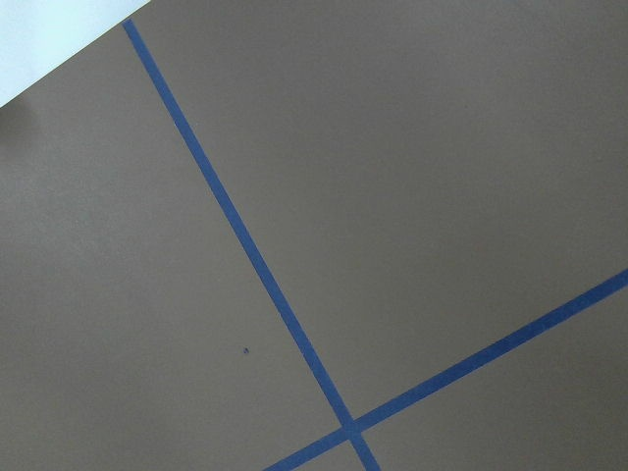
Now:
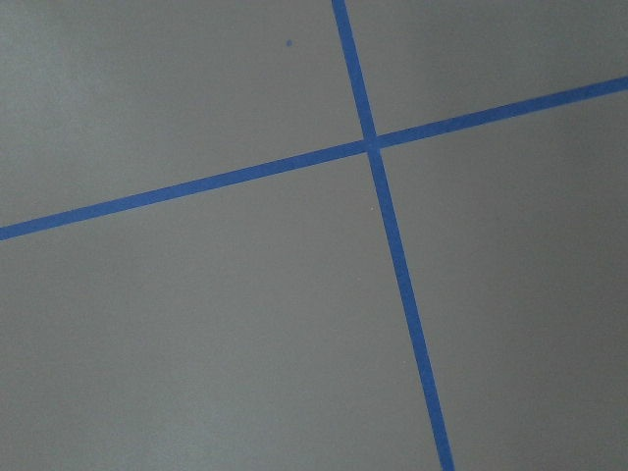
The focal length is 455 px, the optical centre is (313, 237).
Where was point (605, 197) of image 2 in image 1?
[605, 427]
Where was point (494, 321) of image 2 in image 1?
out of view
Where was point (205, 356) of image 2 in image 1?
out of view
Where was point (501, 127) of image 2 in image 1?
[472, 381]
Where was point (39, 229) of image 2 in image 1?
out of view
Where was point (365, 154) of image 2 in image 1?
[348, 441]
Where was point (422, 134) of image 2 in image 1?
[397, 408]
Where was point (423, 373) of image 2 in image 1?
out of view
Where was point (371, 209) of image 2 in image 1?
out of view
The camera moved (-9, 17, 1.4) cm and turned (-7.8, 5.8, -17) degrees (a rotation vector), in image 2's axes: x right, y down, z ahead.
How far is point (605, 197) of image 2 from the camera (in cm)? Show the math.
Match in image 1: (605, 427)
Lens distortion: small
Without the rotation = (605, 427) rotated by (7.8, -5.8, 17) degrees = (480, 413)
Shift in y = 413 - 197 = 216 px
Pixels from centre = 413 - 237 = 176 px
Depth = (focal length * move down - pixels from centre * move ahead) / shift = (455 * 17 - 176 * 1.4) / 216 = (7735 - 246.4) / 216 = 7488.6 / 216 = 34.7 cm
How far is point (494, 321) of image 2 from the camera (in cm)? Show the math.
Match in image 1: out of view, so can't triangulate
Depth ≈ 35.4 cm
